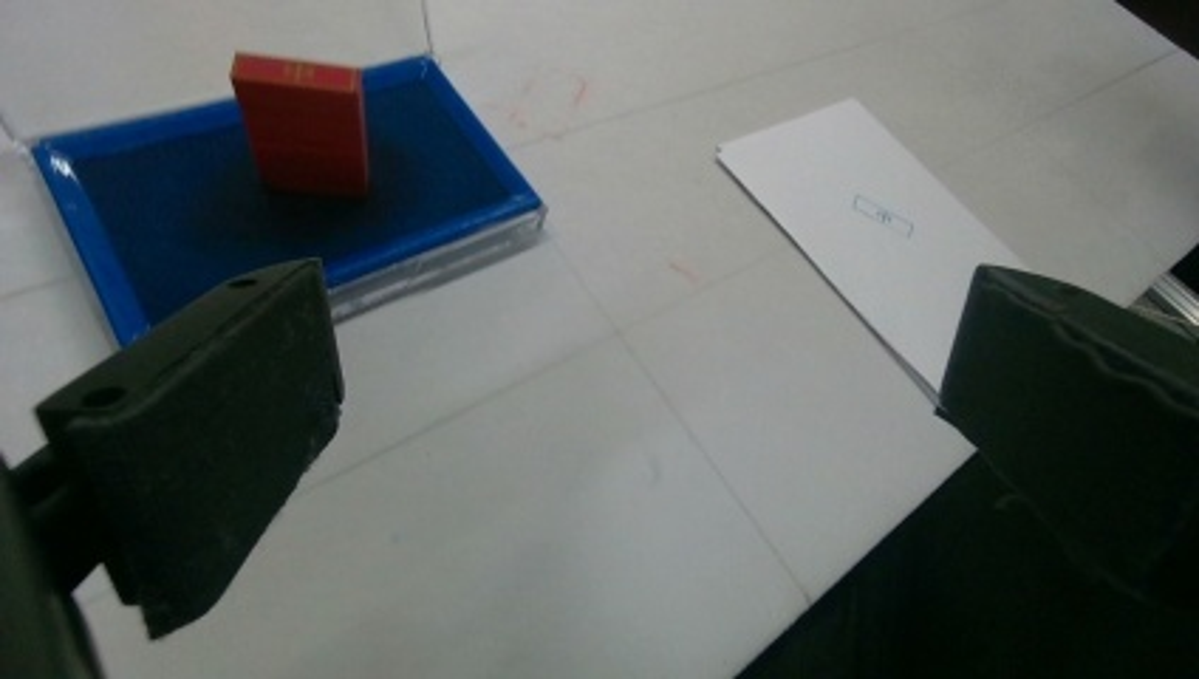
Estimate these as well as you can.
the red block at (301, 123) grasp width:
3.5 cm
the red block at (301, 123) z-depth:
17.7 cm
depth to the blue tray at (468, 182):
21.9 cm
